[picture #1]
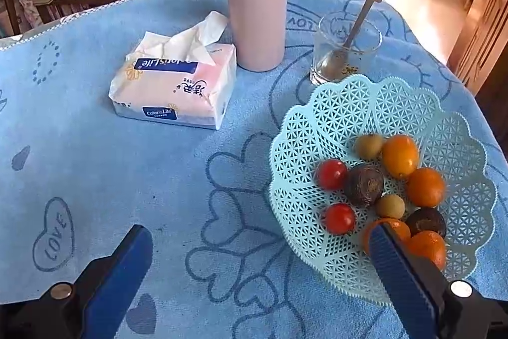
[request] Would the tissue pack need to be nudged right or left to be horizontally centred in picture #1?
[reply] right
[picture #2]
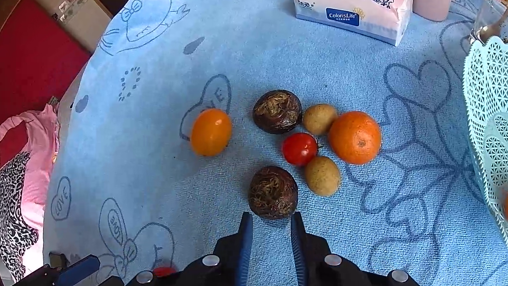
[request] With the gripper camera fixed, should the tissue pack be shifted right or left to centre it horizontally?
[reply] left
